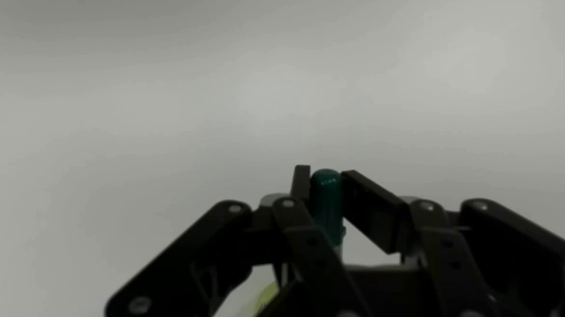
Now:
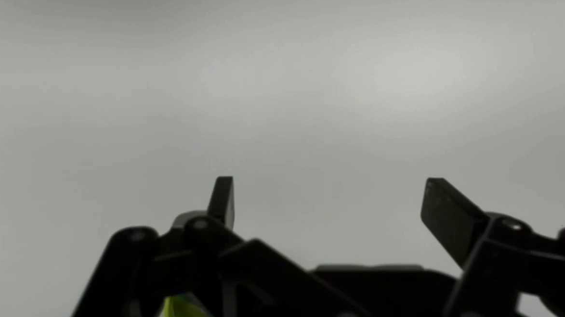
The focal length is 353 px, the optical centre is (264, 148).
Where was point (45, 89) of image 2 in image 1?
[72, 121]
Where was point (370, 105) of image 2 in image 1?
[463, 67]
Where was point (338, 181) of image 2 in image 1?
[439, 171]
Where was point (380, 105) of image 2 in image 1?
[477, 64]
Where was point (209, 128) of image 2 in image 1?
[266, 133]
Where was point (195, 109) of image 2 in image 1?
[246, 113]
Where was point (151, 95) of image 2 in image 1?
[191, 105]
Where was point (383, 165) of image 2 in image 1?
[494, 141]
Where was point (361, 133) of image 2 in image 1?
[457, 106]
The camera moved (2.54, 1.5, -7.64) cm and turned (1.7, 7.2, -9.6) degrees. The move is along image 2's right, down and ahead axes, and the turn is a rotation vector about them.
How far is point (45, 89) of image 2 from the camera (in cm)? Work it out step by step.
Match in image 1: (72, 121)
Lens distortion: small
Without the rotation = (72, 121) rotated by (-1.7, -7.2, 9.6) degrees = (18, 92)
Disparity in x = 18 - 45 = -27 px
Pixels from centre = 18 - 264 = -246 px
Depth = (focal length * move right - pixels from centre * move ahead) / disparity = (353 * 2.54 - (-246) * (-7.64)) / (-27) = (896.62 - 1879.44) / (-27) = -982.82 / (-27) = 36.4 cm
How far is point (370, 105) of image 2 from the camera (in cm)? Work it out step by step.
Match in image 1: (463, 67)
Lens distortion: small
Without the rotation = (463, 67) rotated by (-1.7, -7.2, 9.6) degrees = (416, 111)
Disparity in x = 416 - 370 = 46 px
Pixels from centre = 416 - 264 = 152 px
Depth = (focal length * move right - pixels from centre * move ahead) / disparity = (353 * 2.54 - 152 * (-7.64)) / 46 = (896.62 - (-1161.28)) / 46 = 2057.9 / 46 = 44.7 cm
